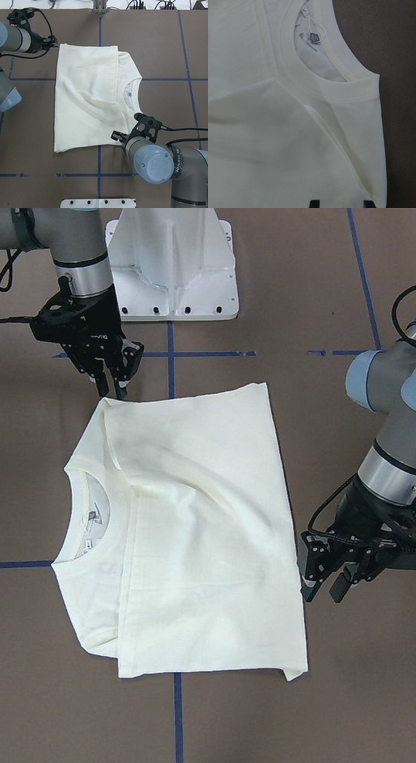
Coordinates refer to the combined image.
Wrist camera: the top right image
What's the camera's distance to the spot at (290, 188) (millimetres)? Approximately 200 millimetres
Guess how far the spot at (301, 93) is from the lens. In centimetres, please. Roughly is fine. Approximately 25 centimetres
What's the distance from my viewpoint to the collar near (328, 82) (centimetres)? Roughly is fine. Approximately 24 centimetres
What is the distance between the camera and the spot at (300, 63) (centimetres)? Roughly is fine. Approximately 26 centimetres
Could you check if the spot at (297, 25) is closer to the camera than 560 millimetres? Yep
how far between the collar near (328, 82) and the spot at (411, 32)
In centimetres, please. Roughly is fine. Approximately 11 centimetres
